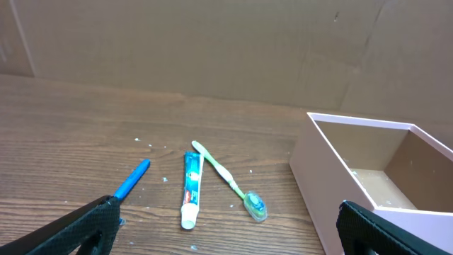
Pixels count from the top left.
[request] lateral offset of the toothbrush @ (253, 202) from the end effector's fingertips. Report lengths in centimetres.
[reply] 3.4 centimetres right
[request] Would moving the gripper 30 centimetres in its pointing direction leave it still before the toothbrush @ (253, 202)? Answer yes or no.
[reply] no
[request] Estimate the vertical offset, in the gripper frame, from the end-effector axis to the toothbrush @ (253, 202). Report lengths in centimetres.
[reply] 14.6 centimetres down
